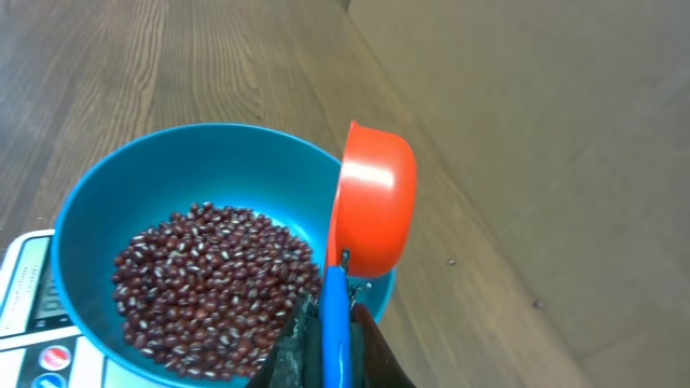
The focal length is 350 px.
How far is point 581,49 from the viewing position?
33.6 centimetres

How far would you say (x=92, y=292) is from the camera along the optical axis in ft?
0.537

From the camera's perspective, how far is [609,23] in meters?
0.315

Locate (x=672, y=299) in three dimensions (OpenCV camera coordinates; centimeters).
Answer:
(25.4, 8.2, 26.8)

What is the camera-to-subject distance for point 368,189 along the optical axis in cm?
12.4

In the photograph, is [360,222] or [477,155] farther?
[477,155]

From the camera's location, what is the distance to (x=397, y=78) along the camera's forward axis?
0.632 metres

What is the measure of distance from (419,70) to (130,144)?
18.95 inches

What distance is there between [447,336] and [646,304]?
16.1cm

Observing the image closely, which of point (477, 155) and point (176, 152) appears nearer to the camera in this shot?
point (176, 152)

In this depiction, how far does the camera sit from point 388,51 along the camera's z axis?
0.663 metres

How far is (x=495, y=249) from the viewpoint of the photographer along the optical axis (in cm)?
40.1

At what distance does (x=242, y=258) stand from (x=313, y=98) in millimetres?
334

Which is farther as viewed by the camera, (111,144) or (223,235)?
(111,144)

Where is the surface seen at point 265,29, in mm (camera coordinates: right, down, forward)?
(-138, -294, 630)

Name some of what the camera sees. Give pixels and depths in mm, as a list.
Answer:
- beans [217,285]: 207 mm
- bowl [130,194]: 203 mm
- scoop [376,199]: 123 mm

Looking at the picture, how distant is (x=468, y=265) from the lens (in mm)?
367

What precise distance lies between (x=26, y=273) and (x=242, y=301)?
0.135m
